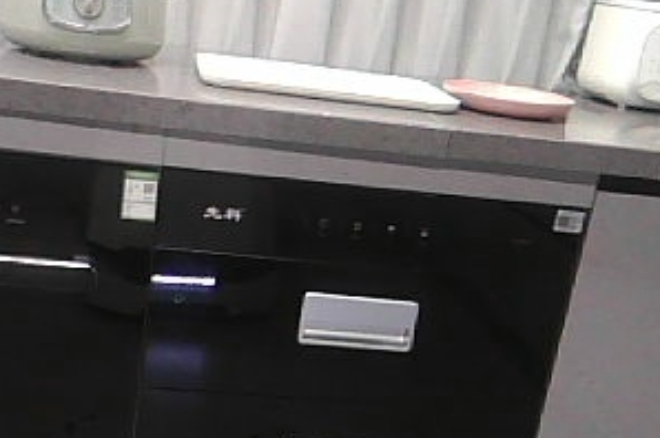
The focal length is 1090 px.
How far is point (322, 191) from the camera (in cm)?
143.2
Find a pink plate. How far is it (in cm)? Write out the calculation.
Position in the image: (506, 100)
Edges: (449, 91), (570, 109)
Span in pixels = √((570 - 449)² + (109 - 91)²) = 122 px
Actual span ≈ 17.3 cm
Distance = focal length × actual span / span in pixels = 1090 × 17.3 / 122 = 154.6 cm
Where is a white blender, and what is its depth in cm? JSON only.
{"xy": [654, 40], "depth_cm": 182.8}
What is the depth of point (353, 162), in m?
1.420
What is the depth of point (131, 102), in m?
1.349
